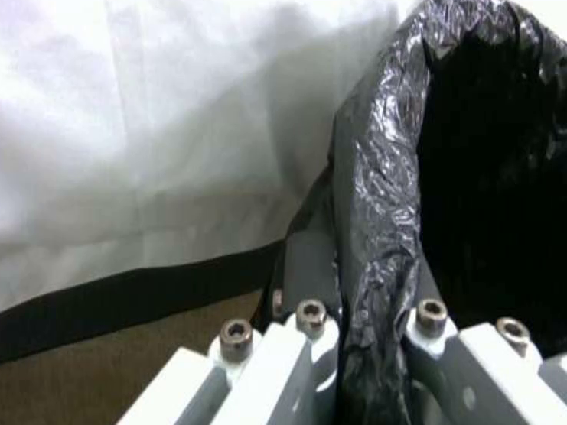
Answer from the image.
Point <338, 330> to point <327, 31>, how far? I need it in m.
0.082 meters
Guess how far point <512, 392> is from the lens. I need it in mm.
63 millimeters
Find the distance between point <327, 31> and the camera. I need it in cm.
13.2 centimeters
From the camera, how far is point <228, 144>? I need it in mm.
142 millimeters
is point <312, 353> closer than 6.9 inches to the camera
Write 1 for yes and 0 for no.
1
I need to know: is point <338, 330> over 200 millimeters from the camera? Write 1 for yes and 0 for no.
0
